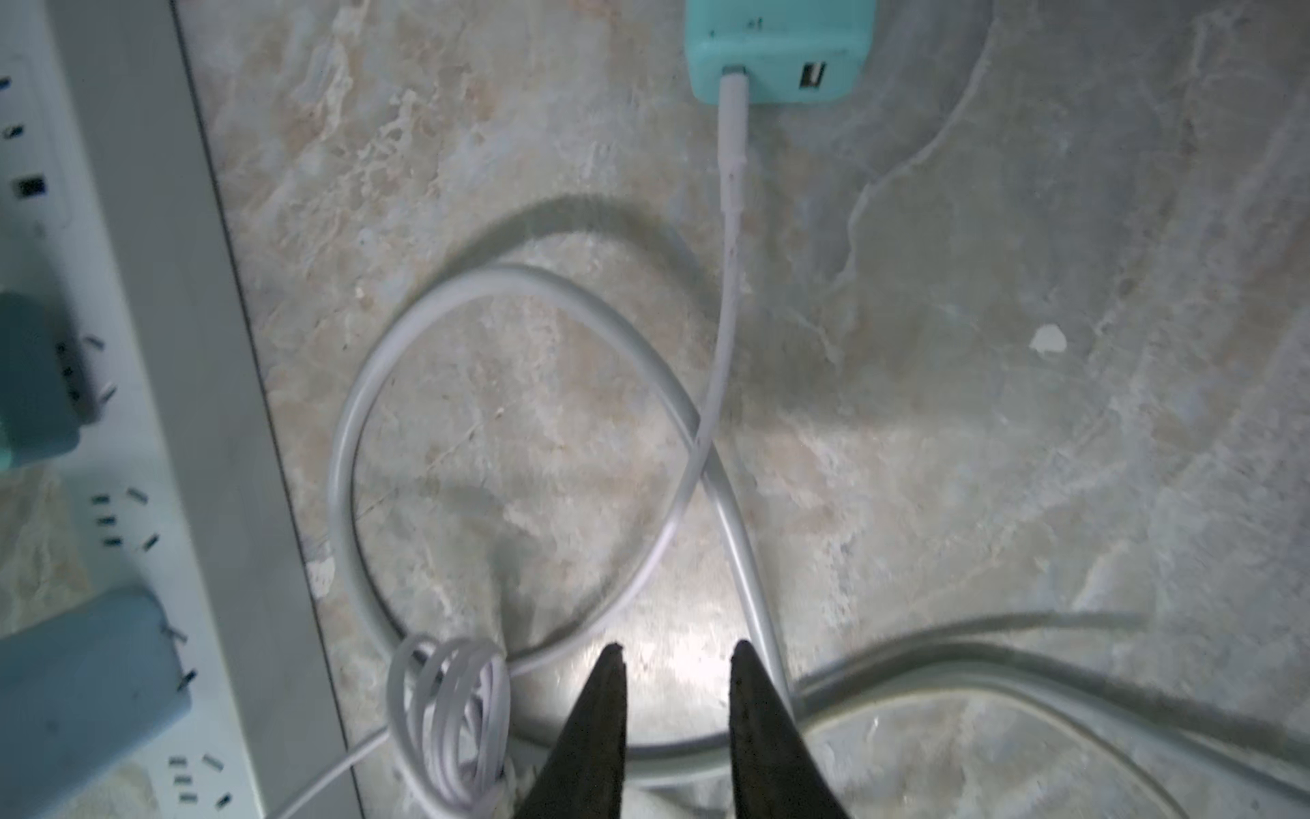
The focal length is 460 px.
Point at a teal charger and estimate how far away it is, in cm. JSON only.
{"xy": [798, 44], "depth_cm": 9.8}
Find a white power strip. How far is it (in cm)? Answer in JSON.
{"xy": [129, 311], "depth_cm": 12.7}
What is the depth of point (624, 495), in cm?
14.6
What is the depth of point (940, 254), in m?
0.124
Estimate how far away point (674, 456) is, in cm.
14.2
